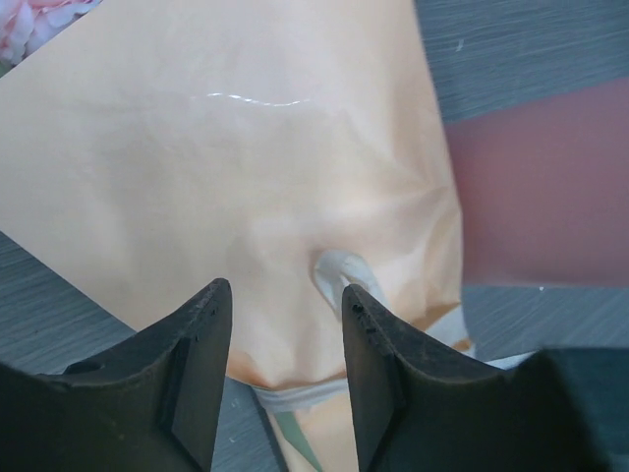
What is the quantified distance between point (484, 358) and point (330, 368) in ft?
0.764

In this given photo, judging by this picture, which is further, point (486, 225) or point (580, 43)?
point (580, 43)

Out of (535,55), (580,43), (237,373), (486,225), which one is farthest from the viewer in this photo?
(580,43)

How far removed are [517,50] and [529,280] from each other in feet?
0.903

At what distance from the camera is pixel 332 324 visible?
209 mm

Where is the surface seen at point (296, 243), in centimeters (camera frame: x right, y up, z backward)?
(-0.9, -0.4, -20.0)

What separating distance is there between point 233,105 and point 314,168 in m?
0.051

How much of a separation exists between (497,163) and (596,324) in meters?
0.348

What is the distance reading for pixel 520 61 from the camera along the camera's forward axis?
0.428m

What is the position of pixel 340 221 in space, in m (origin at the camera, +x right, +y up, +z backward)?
(0.012, 0.007, -0.207)

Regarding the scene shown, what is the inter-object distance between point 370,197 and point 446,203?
49mm

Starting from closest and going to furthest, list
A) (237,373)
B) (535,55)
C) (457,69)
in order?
(237,373)
(457,69)
(535,55)

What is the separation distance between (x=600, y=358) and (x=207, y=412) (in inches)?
3.65

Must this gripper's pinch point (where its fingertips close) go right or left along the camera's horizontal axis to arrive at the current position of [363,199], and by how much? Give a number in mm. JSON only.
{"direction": "right", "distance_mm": 34}

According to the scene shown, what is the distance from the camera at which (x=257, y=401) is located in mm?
274

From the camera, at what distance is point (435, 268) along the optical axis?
0.233m

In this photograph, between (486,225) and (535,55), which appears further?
(535,55)

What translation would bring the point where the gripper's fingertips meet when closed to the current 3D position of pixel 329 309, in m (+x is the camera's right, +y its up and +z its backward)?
(0.018, -0.017, -0.059)

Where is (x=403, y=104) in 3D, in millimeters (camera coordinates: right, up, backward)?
(46, 68, -222)

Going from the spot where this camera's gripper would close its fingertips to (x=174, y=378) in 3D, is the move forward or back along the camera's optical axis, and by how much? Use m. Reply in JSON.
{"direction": "back", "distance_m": 0.074}

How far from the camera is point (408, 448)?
0.211ft

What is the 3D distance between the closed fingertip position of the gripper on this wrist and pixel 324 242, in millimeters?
60

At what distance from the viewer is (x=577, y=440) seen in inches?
1.27

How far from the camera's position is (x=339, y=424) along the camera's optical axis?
223 mm

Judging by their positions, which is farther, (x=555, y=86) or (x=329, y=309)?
(x=555, y=86)

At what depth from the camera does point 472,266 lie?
0.280 metres

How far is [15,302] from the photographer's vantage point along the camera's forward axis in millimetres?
207
